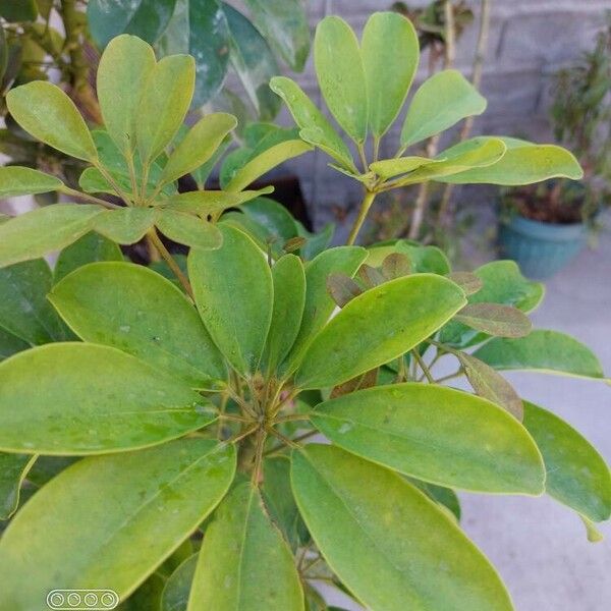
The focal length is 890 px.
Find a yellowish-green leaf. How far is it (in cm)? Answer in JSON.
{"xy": [51, 118], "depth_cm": 44.3}
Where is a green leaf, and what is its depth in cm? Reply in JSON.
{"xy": [436, 438], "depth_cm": 42.6}
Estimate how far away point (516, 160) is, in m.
0.506
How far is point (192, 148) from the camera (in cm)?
44.9
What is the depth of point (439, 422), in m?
0.429
